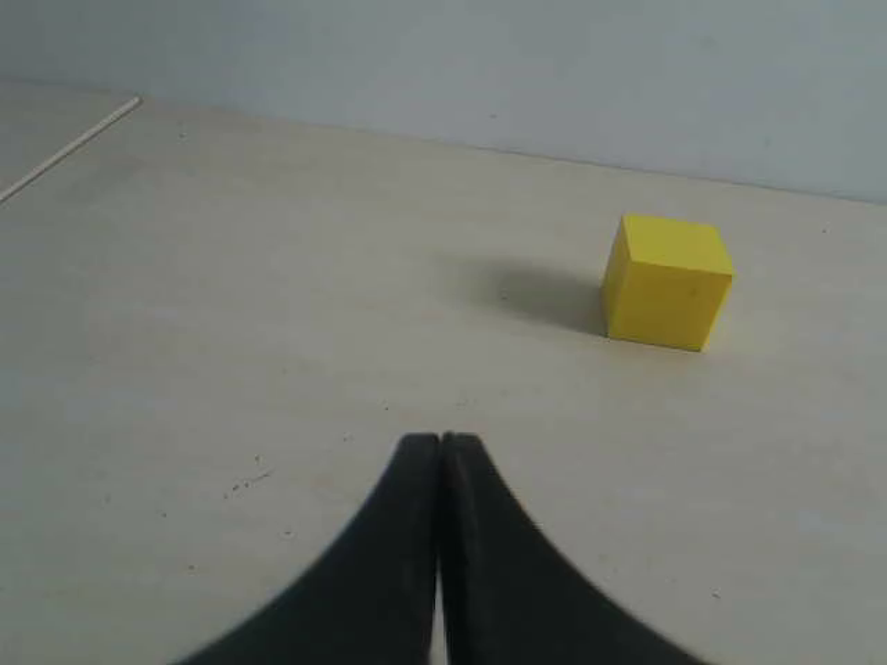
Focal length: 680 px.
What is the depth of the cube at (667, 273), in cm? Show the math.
Actual size ≈ 8.2 cm
Edge pixels: (656, 344), (677, 220)
Apparent size = √((677 − 656)² + (344 − 220)²) = 126 px
Distance from the camera = focal length × actual size ÷ apparent size = 680 × 8.2 ÷ 126 = 44.3 cm
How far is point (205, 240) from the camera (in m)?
0.49
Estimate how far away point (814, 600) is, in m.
0.29
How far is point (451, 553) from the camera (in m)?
0.10
